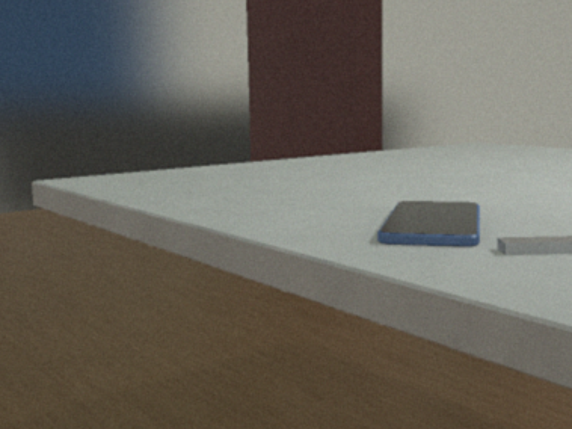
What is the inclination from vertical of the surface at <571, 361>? 0 degrees
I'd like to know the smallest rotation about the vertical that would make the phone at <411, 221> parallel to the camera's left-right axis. 75 degrees
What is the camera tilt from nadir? 80 degrees
